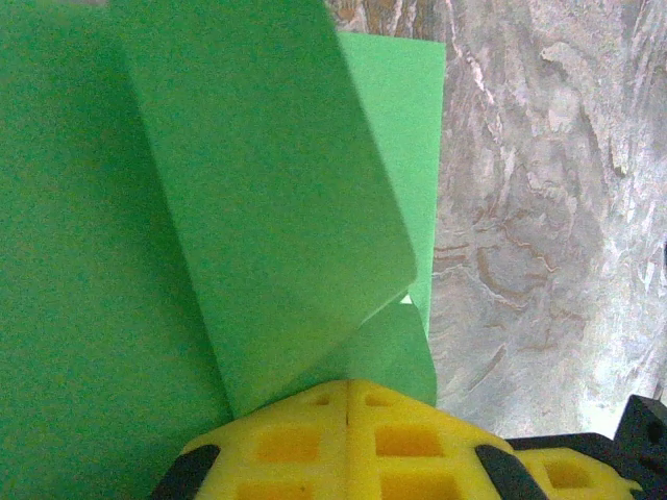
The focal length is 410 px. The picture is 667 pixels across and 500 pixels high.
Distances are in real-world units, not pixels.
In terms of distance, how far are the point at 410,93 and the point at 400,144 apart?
11mm

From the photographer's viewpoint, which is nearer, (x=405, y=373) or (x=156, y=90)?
(x=156, y=90)

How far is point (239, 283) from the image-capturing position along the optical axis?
6.6 cm

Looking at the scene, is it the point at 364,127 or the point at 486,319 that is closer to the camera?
the point at 364,127

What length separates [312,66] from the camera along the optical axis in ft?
0.218

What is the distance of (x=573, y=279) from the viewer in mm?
186

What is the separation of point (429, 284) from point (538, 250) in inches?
2.63

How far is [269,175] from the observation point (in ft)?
0.215

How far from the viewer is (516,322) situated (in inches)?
6.03

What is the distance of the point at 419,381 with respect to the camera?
0.370ft

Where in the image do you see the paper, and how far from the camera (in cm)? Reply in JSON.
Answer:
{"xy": [251, 208], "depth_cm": 6.5}

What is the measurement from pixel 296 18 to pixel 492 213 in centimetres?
8.2

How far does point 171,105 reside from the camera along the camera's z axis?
2.11 inches

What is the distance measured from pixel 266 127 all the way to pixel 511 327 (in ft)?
0.408

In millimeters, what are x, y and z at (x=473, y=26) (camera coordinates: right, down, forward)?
(31, -52, 94)

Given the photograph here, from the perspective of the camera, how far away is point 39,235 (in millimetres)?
48

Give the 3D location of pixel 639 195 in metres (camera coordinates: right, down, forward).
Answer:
(0.170, -0.031, 0.229)

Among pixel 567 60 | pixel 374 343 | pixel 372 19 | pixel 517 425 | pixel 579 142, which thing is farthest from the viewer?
pixel 517 425
